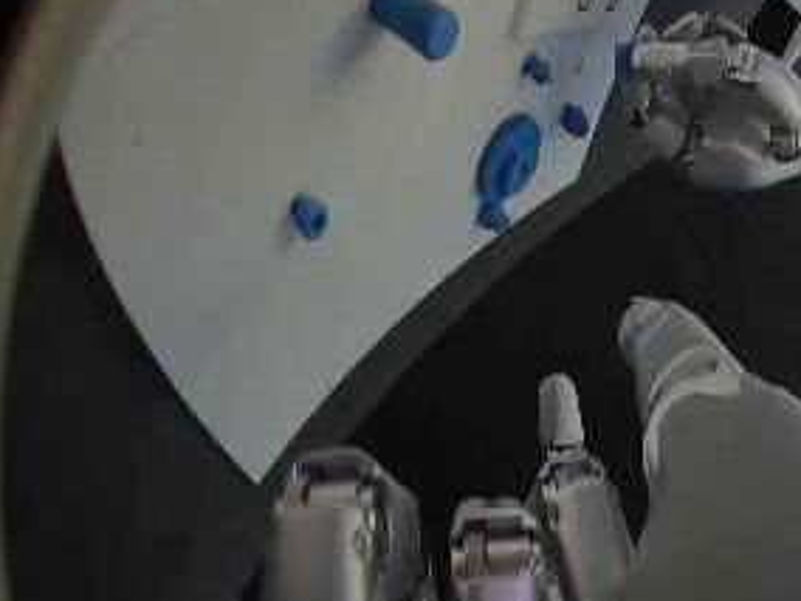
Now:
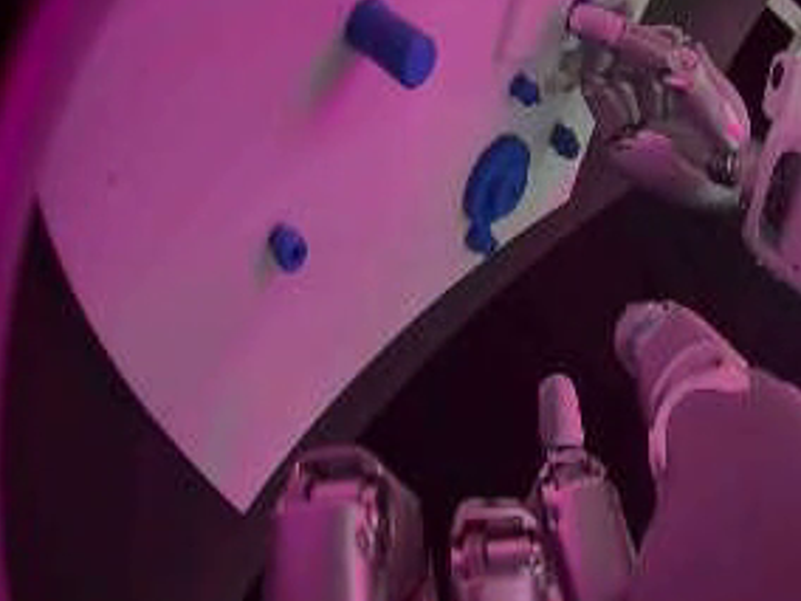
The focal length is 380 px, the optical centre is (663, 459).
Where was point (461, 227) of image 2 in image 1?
[474, 203]
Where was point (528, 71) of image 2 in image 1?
[541, 50]
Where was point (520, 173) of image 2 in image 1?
[532, 151]
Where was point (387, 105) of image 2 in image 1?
[409, 79]
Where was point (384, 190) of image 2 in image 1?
[405, 162]
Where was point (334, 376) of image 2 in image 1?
[351, 345]
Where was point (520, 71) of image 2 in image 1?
[532, 50]
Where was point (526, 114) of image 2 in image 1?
[537, 93]
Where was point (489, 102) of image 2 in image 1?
[503, 80]
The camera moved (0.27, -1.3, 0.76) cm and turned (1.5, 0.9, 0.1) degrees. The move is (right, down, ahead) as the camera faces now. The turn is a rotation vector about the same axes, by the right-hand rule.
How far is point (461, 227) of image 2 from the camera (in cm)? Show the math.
Match in image 1: (474, 203)
Lens distortion: too large to triangulate
Depth ≈ 25.0 cm
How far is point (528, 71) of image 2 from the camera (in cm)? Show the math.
Match in image 1: (541, 50)
Lens distortion: too large to triangulate
Depth ≈ 19.4 cm
